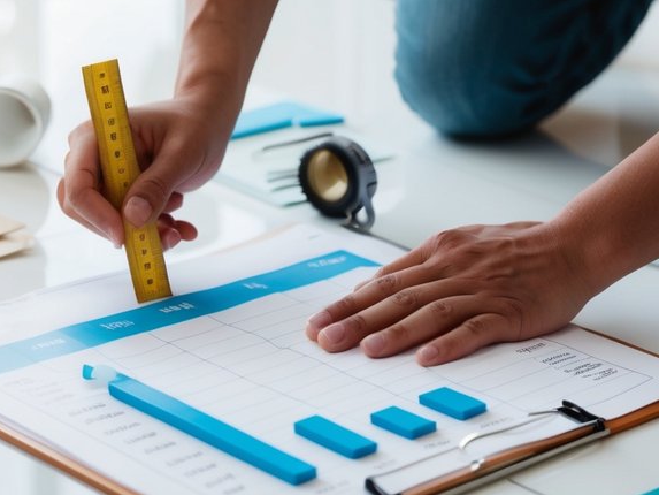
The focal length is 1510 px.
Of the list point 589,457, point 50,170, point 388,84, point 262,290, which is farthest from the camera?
point 388,84

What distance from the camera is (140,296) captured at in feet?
4.45

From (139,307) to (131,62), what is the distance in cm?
99

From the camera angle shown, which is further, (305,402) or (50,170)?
(50,170)

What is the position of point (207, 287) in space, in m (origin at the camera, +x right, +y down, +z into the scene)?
(-0.11, 0.04, 1.40)

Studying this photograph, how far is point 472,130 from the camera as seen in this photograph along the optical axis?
1.97 meters

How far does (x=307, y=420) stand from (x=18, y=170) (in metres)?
0.76

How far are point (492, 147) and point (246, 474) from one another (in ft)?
3.28

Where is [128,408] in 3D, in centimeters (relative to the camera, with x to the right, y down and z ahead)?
(-15, 12, 115)

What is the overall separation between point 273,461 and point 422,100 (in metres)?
1.00

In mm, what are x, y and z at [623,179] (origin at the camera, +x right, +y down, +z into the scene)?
(245, -57, 1292)

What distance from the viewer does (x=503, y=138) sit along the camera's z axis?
79.3 inches

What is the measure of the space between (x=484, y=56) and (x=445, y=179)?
18cm

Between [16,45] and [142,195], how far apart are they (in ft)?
3.80

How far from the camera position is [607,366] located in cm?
128

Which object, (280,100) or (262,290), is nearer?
(262,290)

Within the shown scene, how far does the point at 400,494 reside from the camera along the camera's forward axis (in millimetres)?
1047

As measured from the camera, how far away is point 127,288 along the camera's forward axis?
140 cm

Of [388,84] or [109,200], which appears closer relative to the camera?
[109,200]

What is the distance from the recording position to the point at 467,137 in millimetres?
1998

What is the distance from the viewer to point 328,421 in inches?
44.1

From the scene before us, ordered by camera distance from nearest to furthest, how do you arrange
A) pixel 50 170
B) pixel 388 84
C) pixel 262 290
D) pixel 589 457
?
pixel 589 457
pixel 262 290
pixel 50 170
pixel 388 84

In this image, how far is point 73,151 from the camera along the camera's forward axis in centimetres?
129
